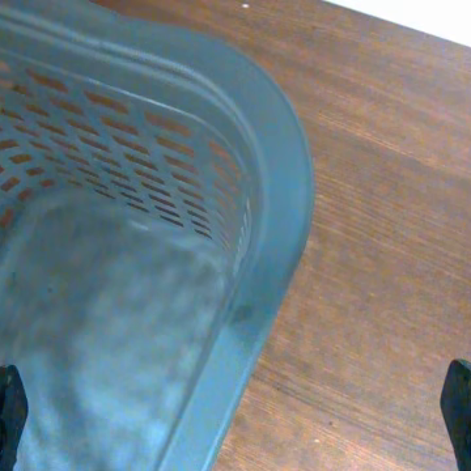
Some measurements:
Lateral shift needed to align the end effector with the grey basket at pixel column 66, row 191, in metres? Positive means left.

0.17

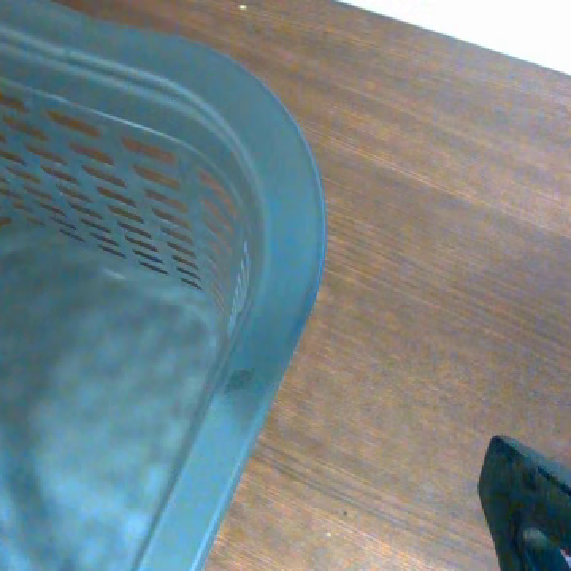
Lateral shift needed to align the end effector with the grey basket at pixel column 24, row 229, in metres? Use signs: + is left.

0.17

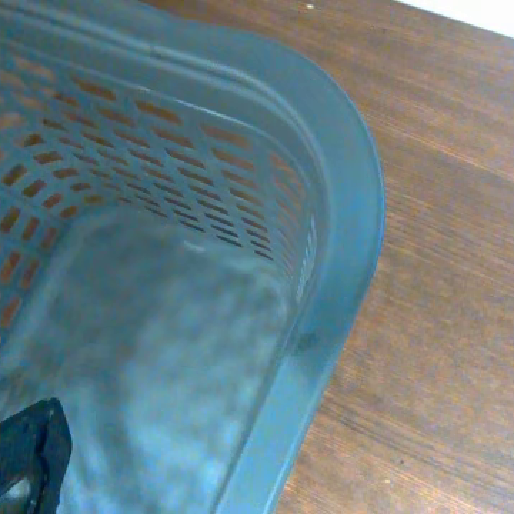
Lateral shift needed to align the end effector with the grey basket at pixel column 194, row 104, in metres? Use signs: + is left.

0.04

